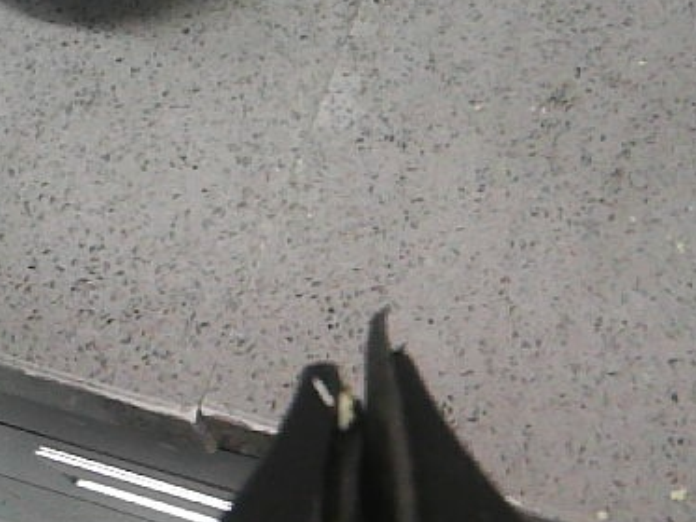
The range from the camera to the spot at column 543, row 84 is 32.5 cm.
The range from the camera to the spot at column 558, row 379 is 27.8 cm.
The range from the camera to the spot at column 221, row 390 is 28.4 cm.
The range from the camera to the spot at column 392, row 355 is 11.5 cm.
The range from the camera to the spot at column 189, row 407 is 28.3 cm.
The range from the camera to the spot at column 639, row 252 is 29.4 cm.
